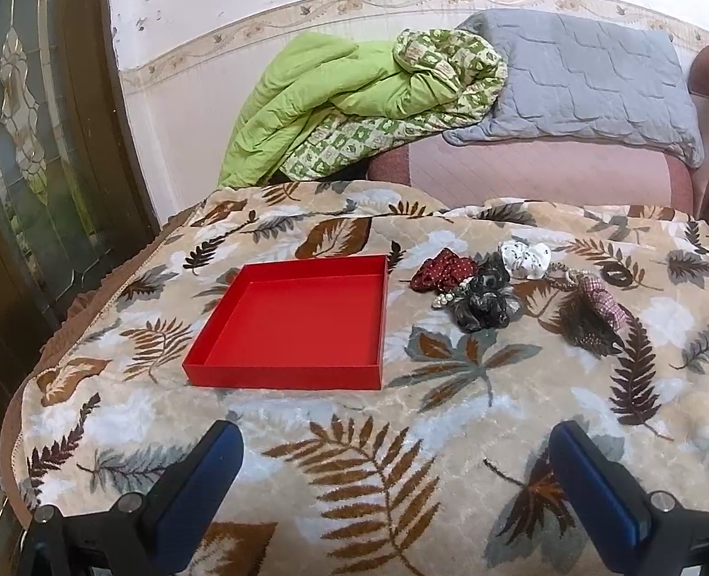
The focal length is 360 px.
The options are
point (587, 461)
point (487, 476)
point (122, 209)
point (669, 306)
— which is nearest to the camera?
point (587, 461)

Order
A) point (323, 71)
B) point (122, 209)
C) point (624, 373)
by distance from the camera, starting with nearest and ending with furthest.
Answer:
1. point (624, 373)
2. point (323, 71)
3. point (122, 209)

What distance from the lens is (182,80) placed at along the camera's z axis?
39.14 inches

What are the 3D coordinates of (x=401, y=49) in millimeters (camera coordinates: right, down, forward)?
(88, -540, 684)

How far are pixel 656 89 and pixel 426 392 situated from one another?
89.9cm

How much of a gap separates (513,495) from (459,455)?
6.1 cm

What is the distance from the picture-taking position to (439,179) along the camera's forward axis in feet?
2.411

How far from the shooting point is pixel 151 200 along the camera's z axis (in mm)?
1179

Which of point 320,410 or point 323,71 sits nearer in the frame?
point 320,410

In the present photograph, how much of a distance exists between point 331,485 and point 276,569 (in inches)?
3.61

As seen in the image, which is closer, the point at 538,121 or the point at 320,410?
the point at 320,410

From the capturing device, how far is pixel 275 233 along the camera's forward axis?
2.346 feet

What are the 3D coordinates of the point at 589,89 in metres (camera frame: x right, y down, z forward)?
(0.507, -0.467, 0.599)

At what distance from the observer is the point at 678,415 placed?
0.241 metres

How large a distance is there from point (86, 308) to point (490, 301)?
2.529 ft

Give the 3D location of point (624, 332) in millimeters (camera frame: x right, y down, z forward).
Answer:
(353, 52, 377)

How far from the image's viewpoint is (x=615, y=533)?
0.172 feet

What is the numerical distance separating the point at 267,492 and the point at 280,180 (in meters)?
0.770

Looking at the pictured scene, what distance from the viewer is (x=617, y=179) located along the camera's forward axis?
625mm

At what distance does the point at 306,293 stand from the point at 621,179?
28.02 inches

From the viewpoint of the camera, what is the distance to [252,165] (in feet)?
2.790

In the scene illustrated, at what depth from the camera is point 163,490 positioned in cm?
7.2

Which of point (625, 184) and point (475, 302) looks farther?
point (625, 184)
